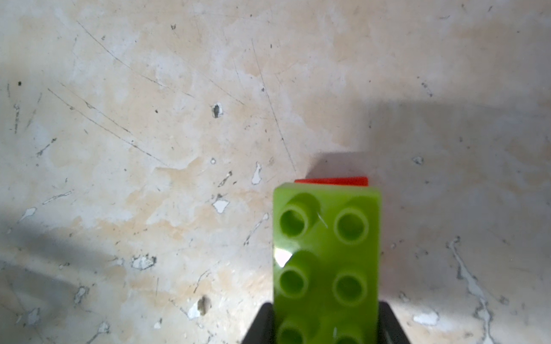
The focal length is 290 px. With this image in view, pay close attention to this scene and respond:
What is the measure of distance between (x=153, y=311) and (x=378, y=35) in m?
0.173

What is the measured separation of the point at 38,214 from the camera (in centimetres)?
18.9

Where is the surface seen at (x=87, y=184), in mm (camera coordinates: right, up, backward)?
(-103, -6, -178)

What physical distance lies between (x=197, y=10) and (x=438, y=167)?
0.143 meters

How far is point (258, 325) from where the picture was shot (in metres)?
0.084

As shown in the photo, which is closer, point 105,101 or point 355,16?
point 355,16

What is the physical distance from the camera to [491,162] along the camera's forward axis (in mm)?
112

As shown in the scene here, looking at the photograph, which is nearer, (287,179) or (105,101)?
(287,179)

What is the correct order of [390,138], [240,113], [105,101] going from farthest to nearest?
[105,101] → [240,113] → [390,138]

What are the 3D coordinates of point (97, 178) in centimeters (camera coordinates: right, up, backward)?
(-9.6, -0.3, -17.6)

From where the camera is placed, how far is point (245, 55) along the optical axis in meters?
0.147

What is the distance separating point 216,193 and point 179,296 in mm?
54

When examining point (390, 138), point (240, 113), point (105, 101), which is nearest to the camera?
point (390, 138)

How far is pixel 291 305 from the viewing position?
0.085m

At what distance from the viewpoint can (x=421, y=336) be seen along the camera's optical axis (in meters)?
0.122

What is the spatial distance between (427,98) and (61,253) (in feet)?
0.692

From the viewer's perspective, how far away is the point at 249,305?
14.8cm

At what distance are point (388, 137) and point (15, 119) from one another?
217 mm

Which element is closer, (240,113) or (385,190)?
(385,190)

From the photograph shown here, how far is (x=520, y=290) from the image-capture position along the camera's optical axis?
0.110 m

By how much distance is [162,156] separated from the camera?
0.163 metres

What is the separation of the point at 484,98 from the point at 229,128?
0.393 ft

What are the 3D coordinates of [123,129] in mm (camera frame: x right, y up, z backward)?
(-82, 23, -171)
